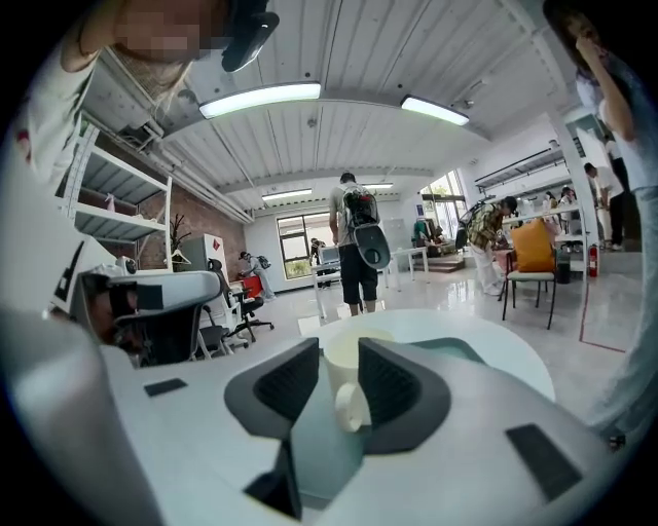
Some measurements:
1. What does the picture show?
A wide fisheye view past a gripper's dark-padded jaws shows a mug on a round white table, with several people, chairs and shelves in a bright room beyond.
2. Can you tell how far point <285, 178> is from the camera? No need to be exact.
Roughly 3.1 m.
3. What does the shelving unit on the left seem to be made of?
White-painted metal
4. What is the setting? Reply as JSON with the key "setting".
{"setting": "bright indoor workspace"}
